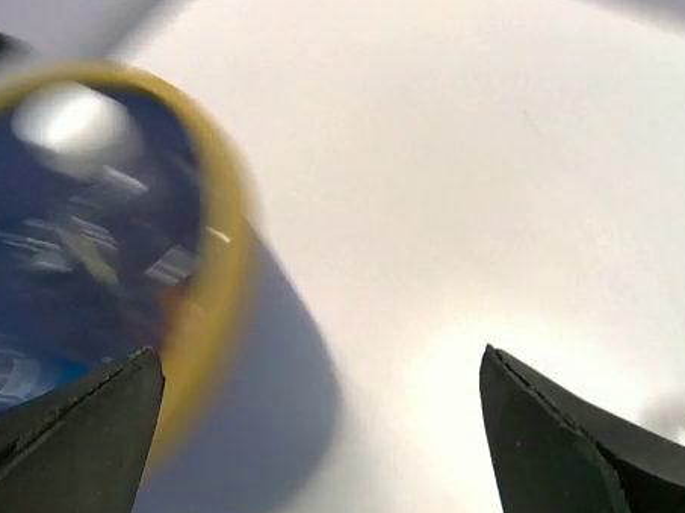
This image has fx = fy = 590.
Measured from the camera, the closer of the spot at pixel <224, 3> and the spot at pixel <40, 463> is the spot at pixel <40, 463>.
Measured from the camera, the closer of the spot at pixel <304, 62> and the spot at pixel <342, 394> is the spot at pixel <342, 394>.
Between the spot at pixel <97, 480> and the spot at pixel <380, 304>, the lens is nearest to the spot at pixel <97, 480>.
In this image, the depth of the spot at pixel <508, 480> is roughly 5 inches.
